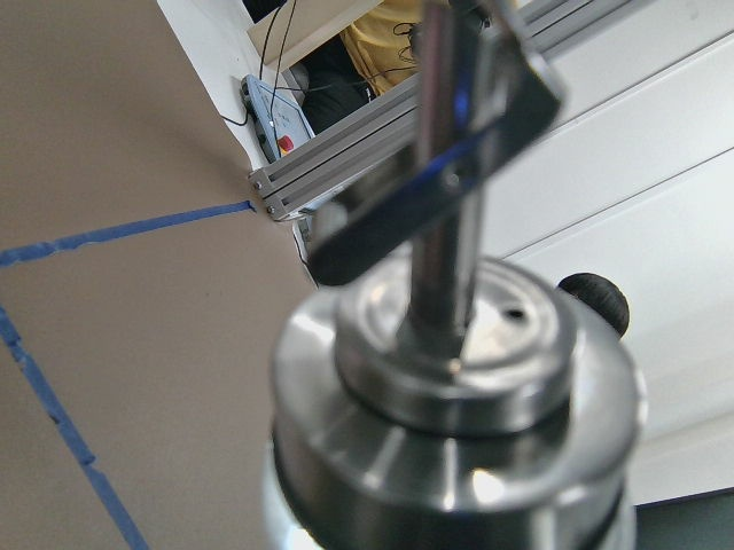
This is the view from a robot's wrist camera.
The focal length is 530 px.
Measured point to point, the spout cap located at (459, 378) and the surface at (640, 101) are 2482 millimetres apart.
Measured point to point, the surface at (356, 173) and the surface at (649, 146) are 2077 millimetres apart.
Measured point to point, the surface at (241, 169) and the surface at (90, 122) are 218 millimetres apart.
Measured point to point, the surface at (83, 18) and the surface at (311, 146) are 250 millimetres apart.
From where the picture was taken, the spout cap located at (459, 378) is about 116 millimetres away.
